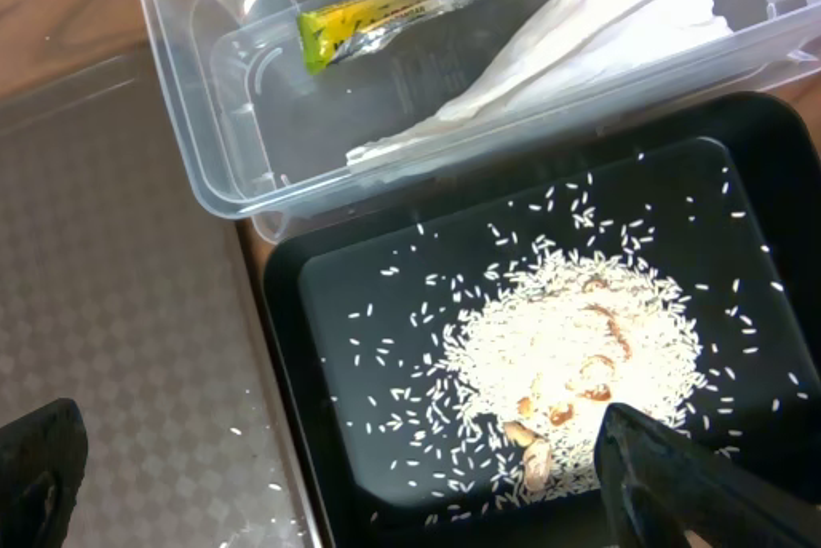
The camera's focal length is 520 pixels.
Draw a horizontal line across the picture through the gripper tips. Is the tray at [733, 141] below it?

No.

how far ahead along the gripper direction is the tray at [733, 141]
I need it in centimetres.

20.2 centimetres ahead.

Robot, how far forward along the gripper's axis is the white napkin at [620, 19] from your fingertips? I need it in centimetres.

Still 23.2 centimetres.

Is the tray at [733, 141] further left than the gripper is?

no

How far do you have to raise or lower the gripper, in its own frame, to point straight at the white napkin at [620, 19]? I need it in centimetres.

The gripper should go 7.3 centimetres up.

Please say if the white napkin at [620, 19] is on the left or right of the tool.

Right, as far as I can tell.

